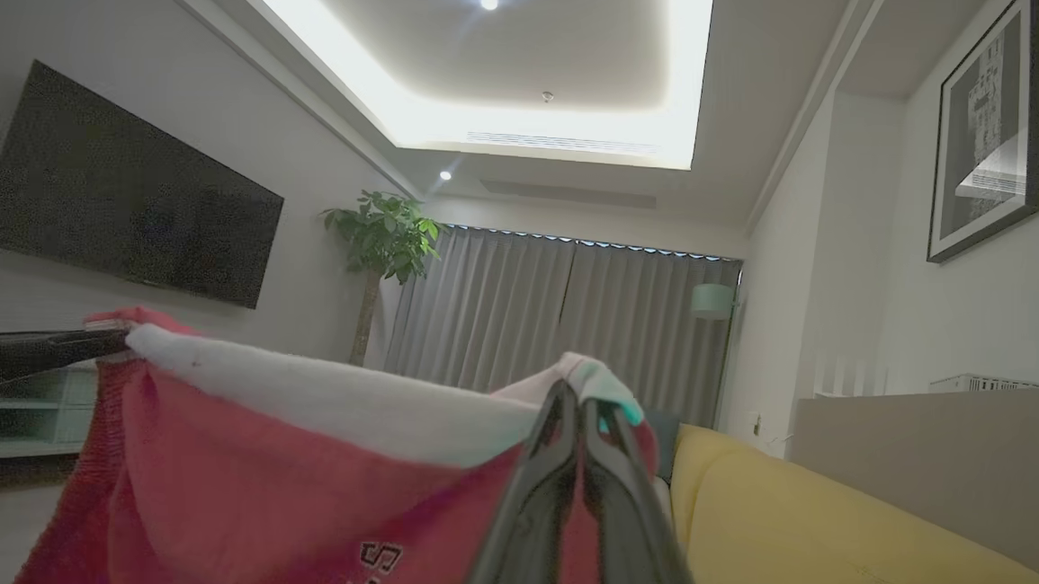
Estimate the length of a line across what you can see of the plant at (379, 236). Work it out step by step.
Real span ≈ 58.8 cm
Opposite edges: (370, 270), (390, 196)
Span in pixels = √((390 − 370)² + (270 − 196)²) = 77 px
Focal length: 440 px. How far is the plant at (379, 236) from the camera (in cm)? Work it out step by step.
Distance = focal length × real span / span in pixels = 440 × 58.8 / 77 = 336.0 cm
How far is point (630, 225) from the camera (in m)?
3.943
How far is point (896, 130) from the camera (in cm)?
174.9
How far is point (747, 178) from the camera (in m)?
3.000
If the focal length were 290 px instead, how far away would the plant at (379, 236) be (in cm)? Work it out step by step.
Distance = focal length × real span / span in pixels = 290 × 58.8 / 77 = 221.5 cm
